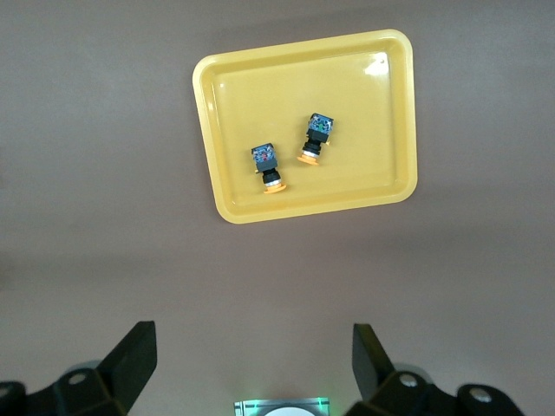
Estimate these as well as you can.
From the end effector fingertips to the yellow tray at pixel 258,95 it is 444 mm.
